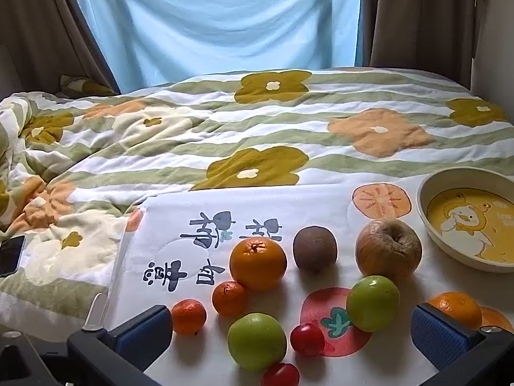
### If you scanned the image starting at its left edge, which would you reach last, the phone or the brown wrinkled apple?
The brown wrinkled apple

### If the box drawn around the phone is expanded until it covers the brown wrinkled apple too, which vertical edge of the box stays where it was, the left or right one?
Left

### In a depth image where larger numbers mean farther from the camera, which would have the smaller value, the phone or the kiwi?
The kiwi

